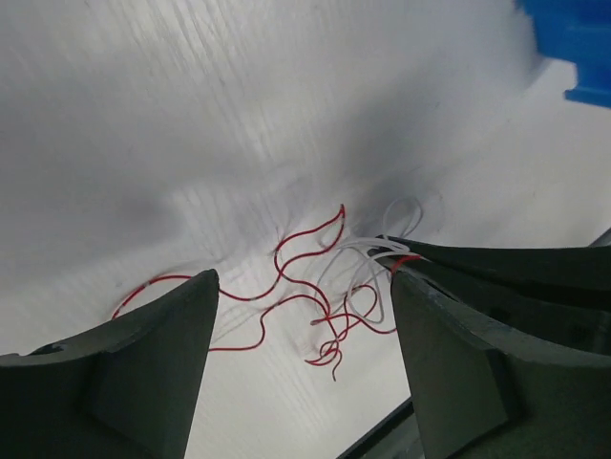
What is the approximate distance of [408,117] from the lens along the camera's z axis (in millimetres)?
200

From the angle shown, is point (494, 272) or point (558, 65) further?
point (558, 65)

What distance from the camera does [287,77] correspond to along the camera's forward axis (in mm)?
154

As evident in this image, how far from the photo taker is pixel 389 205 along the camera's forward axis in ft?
0.744

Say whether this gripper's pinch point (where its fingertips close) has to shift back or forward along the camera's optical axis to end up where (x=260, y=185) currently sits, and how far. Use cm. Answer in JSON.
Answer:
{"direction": "forward", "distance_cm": 2.3}

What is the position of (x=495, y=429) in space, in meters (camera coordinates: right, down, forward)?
(0.035, 0.036, 0.068)

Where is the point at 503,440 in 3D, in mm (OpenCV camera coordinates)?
(36, 38, 68)

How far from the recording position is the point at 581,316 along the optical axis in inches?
5.89

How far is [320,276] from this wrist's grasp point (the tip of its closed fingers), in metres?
0.076

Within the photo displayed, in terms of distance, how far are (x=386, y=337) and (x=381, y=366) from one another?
0.038 m

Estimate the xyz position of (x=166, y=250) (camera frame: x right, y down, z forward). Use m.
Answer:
(-0.062, 0.006, 0.163)

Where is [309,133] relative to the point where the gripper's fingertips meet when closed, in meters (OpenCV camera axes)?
(0.002, -0.064, 0.023)

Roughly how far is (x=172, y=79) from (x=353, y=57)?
8.0 centimetres

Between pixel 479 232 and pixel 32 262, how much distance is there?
0.291m

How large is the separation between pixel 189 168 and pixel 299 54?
0.064 metres

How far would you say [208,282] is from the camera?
0.136 m

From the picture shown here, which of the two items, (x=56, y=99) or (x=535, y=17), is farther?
(x=535, y=17)

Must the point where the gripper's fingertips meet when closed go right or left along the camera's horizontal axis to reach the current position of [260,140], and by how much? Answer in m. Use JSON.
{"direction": "left", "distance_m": 0.019}

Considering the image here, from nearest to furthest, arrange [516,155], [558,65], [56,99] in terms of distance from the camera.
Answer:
[56,99] < [558,65] < [516,155]

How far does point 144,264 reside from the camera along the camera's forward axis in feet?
0.527

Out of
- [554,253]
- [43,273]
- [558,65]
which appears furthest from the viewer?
[558,65]

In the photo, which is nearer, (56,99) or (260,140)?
(56,99)

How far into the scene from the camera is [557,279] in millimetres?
161

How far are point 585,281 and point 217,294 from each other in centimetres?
15.2

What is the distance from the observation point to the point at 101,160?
13.2cm

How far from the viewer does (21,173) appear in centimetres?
12.2

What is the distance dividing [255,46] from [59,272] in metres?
0.115
